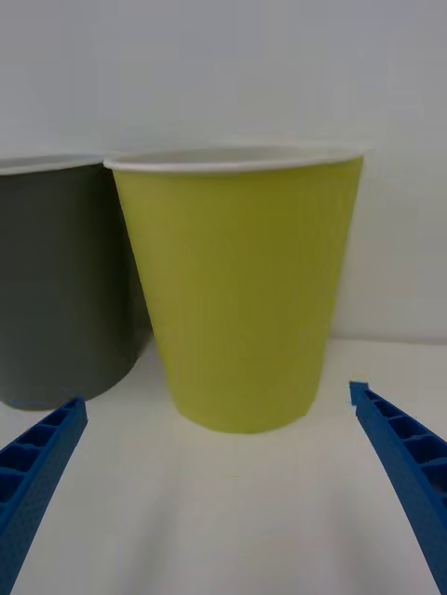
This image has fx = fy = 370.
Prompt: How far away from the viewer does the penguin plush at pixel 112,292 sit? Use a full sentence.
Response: I can't tell, because I don't see any penguin plush.

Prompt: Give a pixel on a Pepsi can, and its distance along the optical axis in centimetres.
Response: I don't see any Pepsi can in this image.

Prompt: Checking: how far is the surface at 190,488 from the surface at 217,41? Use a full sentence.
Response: The 3D distance between the surface at 190,488 and the surface at 217,41 comes to 40.2 cm.

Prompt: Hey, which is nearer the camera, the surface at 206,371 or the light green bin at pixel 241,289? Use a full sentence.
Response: For the surface at 206,371 versus the light green bin at pixel 241,289, closer to the camera is the light green bin at pixel 241,289.

